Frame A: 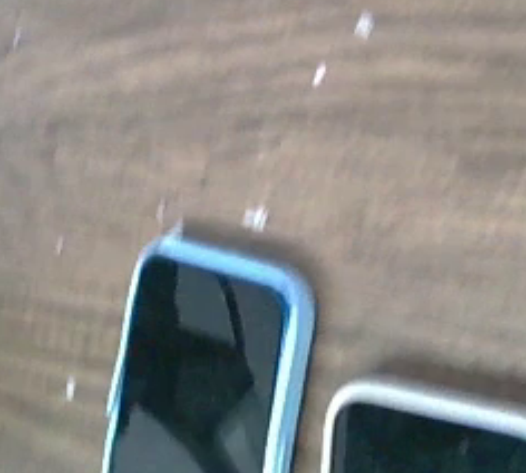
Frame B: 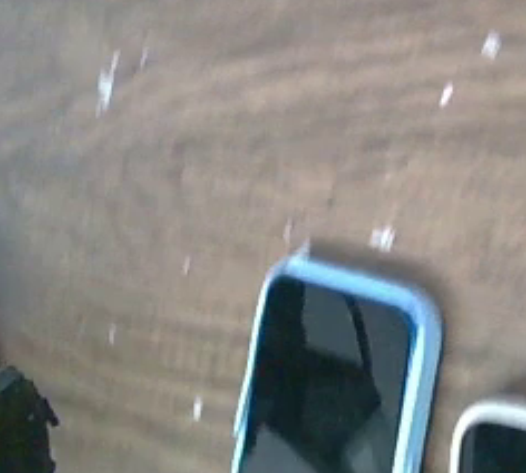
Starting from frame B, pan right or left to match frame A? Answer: right
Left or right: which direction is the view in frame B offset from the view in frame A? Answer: left
